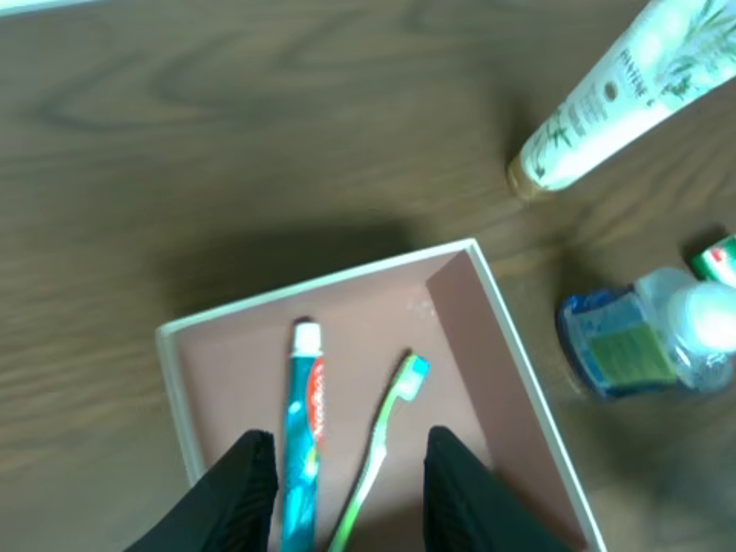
**Question:** What's the length of the vector from the spot at pixel (x=144, y=387) to the spot at pixel (x=532, y=212) in meters? Leave out the unit.
**Answer:** 0.343

**Question:** Looking at this photo, what's the depth of the spot at pixel (x=144, y=387) in meters? Leave out the unit.
**Answer:** 0.328

**Question:** How far into the scene is the spot at pixel (x=114, y=305), counting from the camera in meters? Leave out the unit.
**Answer:** 0.339

**Question:** Could you figure out which of the spot at pixel (x=74, y=149) and the spot at pixel (x=546, y=101) is farther away?
**Answer:** spot at pixel (x=546, y=101)

**Question:** distance from camera to the spot at pixel (x=532, y=146) in meters? Leave out the unit.
**Answer:** 0.406

**Question:** How far apart are the spot at pixel (x=532, y=146) and the spot at pixel (x=114, y=305) in real space, point to point in meters? Leave out the unit.
**Answer:** 0.341

**Question:** The spot at pixel (x=565, y=299) is how far from the camera in meters? Leave out the unit.
**Answer:** 0.416

